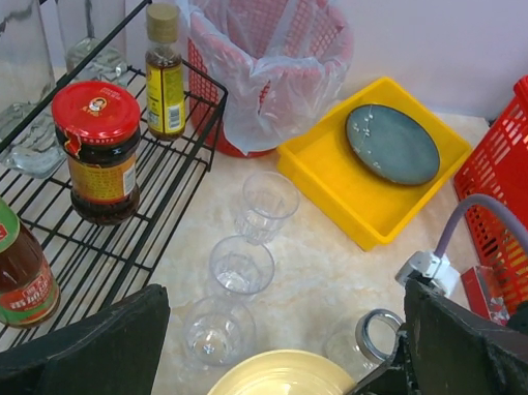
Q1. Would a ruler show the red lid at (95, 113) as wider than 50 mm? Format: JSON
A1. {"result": true}

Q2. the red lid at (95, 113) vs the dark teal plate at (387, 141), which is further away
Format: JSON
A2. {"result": "dark teal plate"}

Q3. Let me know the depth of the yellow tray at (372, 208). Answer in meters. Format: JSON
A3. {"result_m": 0.743}

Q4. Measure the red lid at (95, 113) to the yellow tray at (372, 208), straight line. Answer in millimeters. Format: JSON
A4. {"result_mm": 529}

